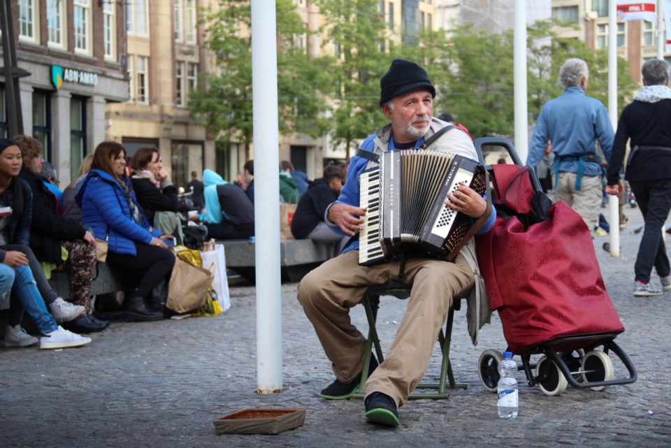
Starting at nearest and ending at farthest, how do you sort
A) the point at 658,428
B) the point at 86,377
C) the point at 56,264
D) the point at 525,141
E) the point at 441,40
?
the point at 658,428 < the point at 86,377 < the point at 56,264 < the point at 525,141 < the point at 441,40

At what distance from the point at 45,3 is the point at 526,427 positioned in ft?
97.5

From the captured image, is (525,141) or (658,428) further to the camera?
(525,141)

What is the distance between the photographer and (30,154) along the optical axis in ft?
29.1

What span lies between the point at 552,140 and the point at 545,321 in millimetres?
4838

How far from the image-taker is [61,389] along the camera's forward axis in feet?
19.4

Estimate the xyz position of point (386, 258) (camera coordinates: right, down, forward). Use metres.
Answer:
(0.24, 0.17, 5.07)

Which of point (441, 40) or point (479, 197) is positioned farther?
point (441, 40)

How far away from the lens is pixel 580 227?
5.19m

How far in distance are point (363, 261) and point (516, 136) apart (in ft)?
18.4

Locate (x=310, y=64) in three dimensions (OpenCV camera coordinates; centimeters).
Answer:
(-111, -715, 4706)

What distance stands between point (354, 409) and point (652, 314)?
407cm

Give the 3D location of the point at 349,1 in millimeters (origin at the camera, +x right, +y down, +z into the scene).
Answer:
(685, -10621, 50125)

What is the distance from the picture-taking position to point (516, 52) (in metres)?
10.5

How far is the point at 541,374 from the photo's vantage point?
17.1 feet

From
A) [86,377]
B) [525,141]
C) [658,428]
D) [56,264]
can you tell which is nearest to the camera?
[658,428]

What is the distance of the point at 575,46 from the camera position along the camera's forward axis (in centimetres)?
5416

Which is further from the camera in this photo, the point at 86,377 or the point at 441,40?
the point at 441,40

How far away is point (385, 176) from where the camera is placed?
16.4ft

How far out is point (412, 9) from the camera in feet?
224

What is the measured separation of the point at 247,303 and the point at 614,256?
6.31m

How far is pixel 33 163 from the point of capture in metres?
8.83

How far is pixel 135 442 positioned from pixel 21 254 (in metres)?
3.52
